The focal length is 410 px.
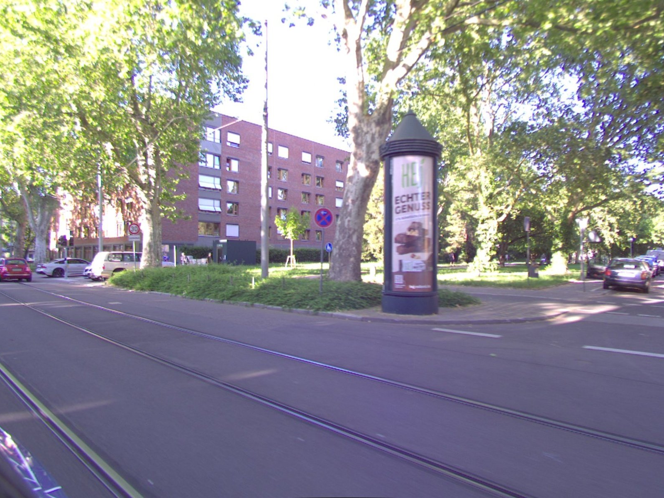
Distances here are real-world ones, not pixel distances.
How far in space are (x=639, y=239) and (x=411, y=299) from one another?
83433mm

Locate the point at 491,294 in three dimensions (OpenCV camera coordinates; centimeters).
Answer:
(622, 171, 1583)

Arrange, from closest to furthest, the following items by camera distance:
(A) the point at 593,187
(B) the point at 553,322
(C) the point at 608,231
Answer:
(B) the point at 553,322
(A) the point at 593,187
(C) the point at 608,231

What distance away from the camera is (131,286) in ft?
68.8

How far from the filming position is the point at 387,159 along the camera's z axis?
1080cm

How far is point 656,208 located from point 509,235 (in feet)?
44.3

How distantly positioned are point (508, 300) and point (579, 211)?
23291 mm

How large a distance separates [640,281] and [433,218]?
12.4 m

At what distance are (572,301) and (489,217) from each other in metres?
18.9

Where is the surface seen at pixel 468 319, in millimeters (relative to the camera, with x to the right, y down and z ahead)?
(3270, 1640, 9773)

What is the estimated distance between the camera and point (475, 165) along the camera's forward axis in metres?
27.6

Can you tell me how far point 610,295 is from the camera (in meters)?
15.8

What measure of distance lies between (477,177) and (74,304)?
83.9 feet

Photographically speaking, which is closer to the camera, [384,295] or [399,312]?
[399,312]

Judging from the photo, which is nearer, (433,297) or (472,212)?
(433,297)

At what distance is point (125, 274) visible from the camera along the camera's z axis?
23.1 meters

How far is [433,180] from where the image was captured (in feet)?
34.6

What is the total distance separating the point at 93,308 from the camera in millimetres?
12674

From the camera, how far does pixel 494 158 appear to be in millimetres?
23692

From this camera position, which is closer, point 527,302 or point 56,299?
point 527,302

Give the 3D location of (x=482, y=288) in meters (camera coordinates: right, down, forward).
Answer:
(6.88, 1.74, 18.58)

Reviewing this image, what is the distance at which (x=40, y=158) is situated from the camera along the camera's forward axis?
24.5 m

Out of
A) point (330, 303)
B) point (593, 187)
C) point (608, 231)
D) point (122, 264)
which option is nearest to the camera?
point (330, 303)
